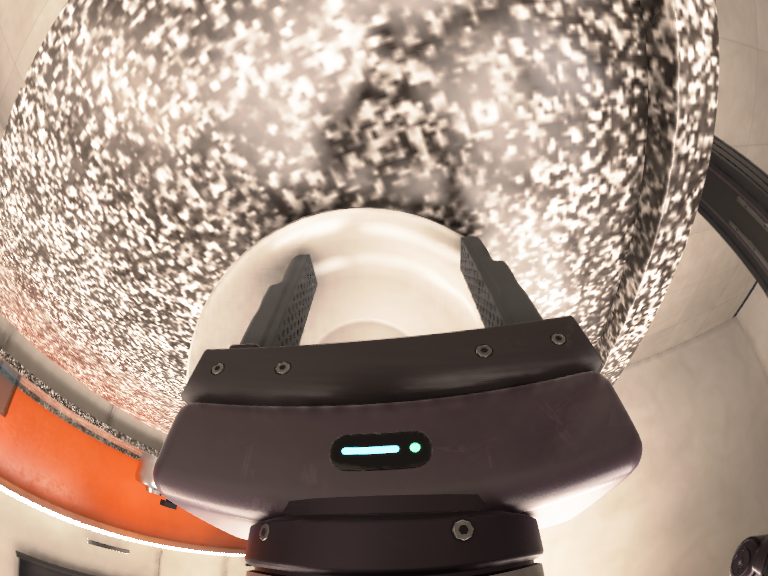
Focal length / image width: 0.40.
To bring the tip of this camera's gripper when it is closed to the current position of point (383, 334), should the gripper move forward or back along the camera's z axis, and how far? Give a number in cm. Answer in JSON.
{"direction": "forward", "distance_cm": 2.1}

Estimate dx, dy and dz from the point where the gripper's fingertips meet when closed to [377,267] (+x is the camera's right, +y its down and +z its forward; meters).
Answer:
(-0.005, 0.002, 0.022)

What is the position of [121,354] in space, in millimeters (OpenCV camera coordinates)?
(-359, 91, 300)

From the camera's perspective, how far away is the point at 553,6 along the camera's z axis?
0.252 feet

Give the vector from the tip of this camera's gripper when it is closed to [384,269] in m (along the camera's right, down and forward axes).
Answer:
(-0.001, 0.003, 0.023)

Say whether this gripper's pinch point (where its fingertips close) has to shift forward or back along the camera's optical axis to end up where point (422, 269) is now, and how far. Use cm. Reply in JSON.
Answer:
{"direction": "forward", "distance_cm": 2.1}

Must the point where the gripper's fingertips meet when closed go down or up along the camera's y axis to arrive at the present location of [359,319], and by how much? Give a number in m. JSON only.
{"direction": "down", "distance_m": 0.034}

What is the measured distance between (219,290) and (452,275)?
129 millimetres

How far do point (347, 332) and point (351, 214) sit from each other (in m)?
0.070

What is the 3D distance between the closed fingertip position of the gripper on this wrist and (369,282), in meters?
0.027

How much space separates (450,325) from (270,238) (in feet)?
0.380

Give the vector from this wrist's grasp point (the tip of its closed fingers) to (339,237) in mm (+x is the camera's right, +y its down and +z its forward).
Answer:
(-26, -14, 5)

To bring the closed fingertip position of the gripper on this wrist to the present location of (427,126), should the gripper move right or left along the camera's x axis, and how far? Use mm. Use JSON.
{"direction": "right", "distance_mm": 19}

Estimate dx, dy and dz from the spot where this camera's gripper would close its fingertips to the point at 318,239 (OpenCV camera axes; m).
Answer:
(-0.037, -0.012, 0.000)

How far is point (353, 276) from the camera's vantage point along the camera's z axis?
18.4cm

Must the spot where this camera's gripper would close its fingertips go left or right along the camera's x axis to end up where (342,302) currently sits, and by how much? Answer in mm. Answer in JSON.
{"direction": "left", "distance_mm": 26}

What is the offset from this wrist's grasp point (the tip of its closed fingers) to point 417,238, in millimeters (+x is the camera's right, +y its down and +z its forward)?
(18, -13, 8)

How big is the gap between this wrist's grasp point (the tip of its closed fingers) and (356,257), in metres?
0.025

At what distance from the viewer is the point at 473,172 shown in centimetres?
14.3

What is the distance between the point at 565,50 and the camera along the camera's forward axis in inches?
3.60
